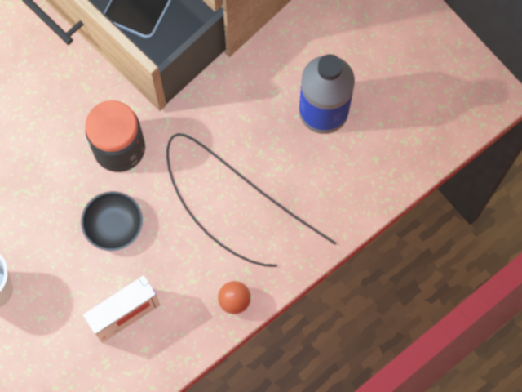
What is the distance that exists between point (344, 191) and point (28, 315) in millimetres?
445

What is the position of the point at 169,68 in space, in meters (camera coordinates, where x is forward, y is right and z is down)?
(1.559, -0.118, -0.163)

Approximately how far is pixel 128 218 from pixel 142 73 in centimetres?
19.4

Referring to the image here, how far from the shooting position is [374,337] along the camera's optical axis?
2.186 m

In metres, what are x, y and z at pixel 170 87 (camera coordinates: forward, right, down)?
(1.616, -0.121, -0.143)

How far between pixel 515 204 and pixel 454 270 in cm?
17.3

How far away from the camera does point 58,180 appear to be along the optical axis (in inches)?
64.10

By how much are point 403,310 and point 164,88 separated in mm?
792

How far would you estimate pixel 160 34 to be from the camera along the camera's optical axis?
167.9 cm

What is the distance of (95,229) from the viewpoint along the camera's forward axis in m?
1.604

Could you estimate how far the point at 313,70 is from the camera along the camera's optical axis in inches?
60.26

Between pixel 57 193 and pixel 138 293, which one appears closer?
pixel 138 293

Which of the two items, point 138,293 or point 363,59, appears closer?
point 138,293

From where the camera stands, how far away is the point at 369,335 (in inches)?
86.12

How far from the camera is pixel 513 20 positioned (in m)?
1.564

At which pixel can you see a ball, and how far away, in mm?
(234, 297), 1540 mm

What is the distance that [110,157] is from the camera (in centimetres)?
156.3

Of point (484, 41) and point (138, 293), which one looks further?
point (484, 41)

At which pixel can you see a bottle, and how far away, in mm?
[325, 94], 1530 mm
